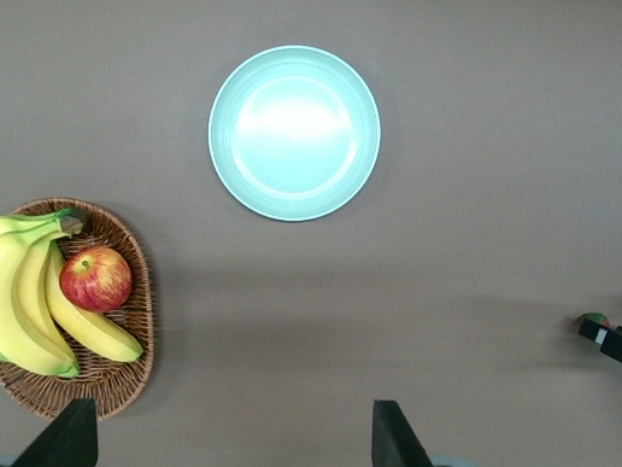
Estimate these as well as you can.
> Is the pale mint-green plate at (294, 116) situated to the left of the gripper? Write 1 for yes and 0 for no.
0
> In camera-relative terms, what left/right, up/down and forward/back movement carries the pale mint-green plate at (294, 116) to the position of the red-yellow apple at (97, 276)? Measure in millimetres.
left: 218, down: 185, back: 40
